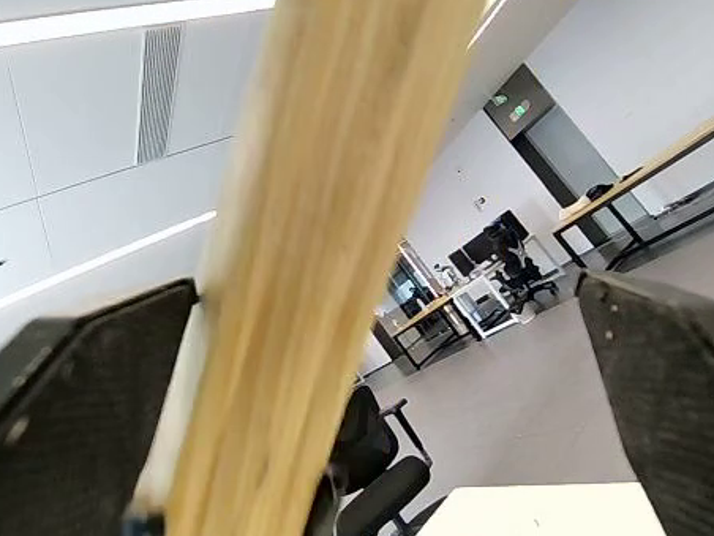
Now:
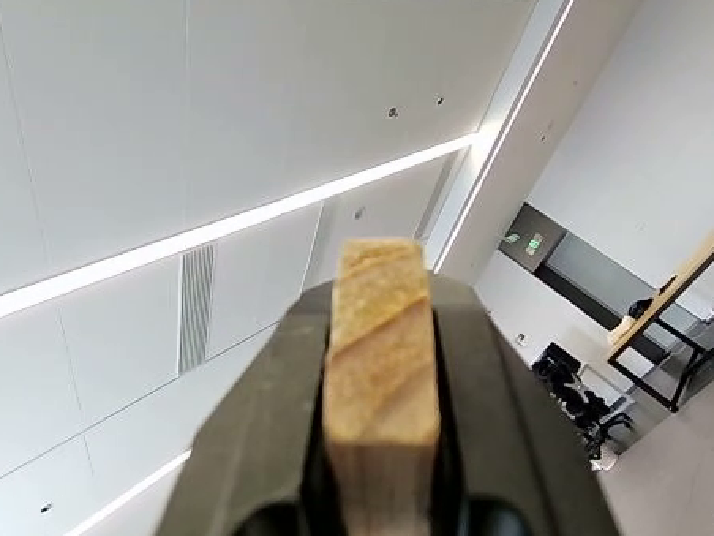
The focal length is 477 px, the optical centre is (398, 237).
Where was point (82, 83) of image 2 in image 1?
out of view
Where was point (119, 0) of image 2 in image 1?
out of view
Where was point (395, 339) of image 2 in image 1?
moved
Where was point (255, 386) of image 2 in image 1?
on the gripper
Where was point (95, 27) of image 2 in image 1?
out of view
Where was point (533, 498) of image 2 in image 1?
on the gripper
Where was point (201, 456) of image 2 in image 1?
on the gripper
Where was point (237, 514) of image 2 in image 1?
on the gripper
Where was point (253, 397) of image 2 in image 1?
on the gripper
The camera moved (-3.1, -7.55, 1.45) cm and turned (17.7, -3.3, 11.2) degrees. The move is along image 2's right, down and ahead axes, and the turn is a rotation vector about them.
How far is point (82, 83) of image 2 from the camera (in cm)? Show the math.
Match in image 1: out of view, so can't triangulate
Estimated depth ≈ 143.9 cm
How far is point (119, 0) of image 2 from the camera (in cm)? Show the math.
Match in image 1: out of view, so can't triangulate
Estimated depth ≈ 138.8 cm
